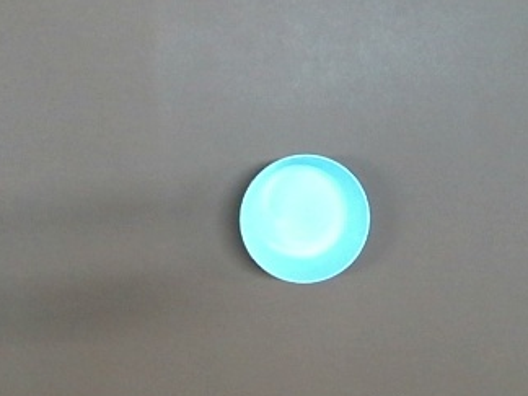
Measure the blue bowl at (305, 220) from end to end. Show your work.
Actual span ≈ 12.3 cm
Endpoints: (238, 219), (370, 219)
Span in pixels = 370 - 238 = 132 px
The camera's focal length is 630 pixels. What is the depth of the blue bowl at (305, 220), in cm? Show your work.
Depth = focal length * actual span / span in pixels = 630 * 12.3 / 132 = 58.7 cm
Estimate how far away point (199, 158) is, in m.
0.613
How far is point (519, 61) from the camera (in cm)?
60.1
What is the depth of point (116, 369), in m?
0.636
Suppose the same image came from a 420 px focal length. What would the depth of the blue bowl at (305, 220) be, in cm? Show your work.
Depth = focal length * actual span / span in pixels = 420 * 12.3 / 132 = 39.1 cm
